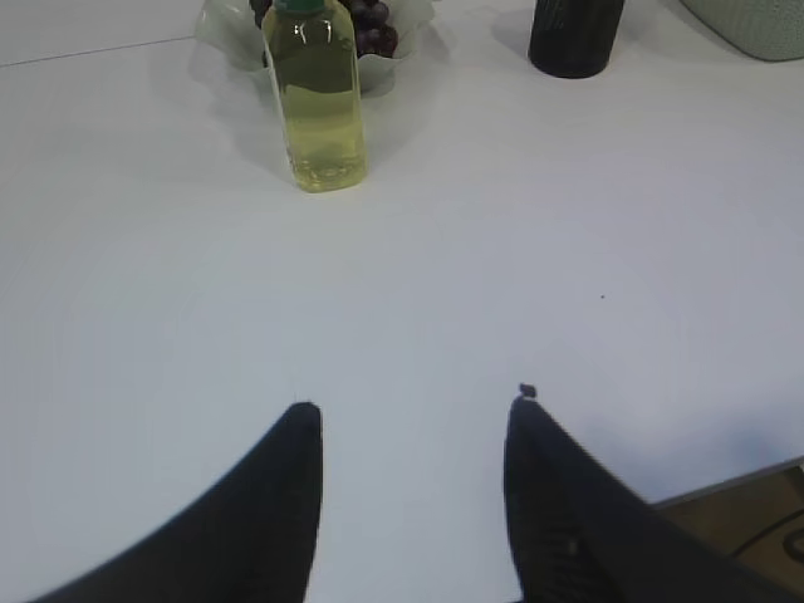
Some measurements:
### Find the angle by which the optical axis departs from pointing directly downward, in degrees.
37

